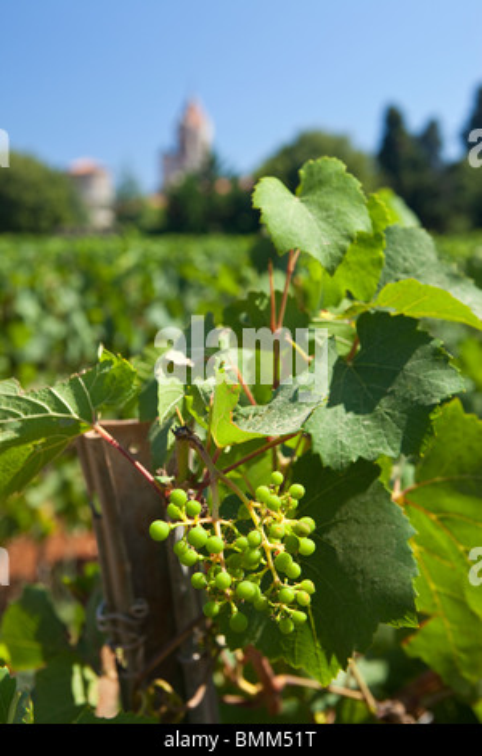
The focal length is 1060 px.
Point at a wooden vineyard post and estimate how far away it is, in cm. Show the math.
Location: (142, 578)
Opposite edges: (103, 423), (190, 719)
Size in pixels = √((190 − 103)² + (719 − 423)²) = 309 px
Actual size ≈ 26.8 cm
Distance = focal length × actual size / size in pixels = 1060 × 26.8 / 309 = 91.9 cm
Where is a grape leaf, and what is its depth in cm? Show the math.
Location: (344, 571)
Opposite edges: (315, 677), (375, 465)
Size in pixels = √((375 − 315)² + (677 − 465)²) = 220 px
Actual size ≈ 16.4 cm
Distance = focal length × actual size / size in pixels = 1060 × 16.4 / 220 = 79.0 cm
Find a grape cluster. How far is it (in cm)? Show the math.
Location: (246, 554)
Opposite edges: (167, 505), (312, 592)
Size in pixels = √((312 − 167)² + (592 − 505)²) = 169 px
Actual size ≈ 11.2 cm
Distance = focal length × actual size / size in pixels = 1060 × 11.2 / 169 = 70.2 cm
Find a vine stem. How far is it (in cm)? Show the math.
Location: (286, 285)
Opposite edges: (278, 330), (294, 250)
Size in pixels = √((294 − 278)² + (330 − 250)²) = 82 px
Actual size ≈ 6.5 cm
Distance = focal length × actual size / size in pixels = 1060 × 6.5 / 82 = 84.0 cm
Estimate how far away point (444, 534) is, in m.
0.895
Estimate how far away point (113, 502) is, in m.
0.890
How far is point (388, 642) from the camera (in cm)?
126.3
